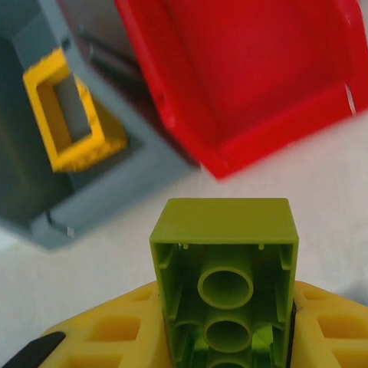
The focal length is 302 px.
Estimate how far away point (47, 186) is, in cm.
27.5
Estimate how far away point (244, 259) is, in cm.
7.1
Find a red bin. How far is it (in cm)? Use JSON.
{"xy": [250, 76], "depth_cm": 24.1}
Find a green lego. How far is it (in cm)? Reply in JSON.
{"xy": [224, 261], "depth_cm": 6.9}
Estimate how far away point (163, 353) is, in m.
0.064
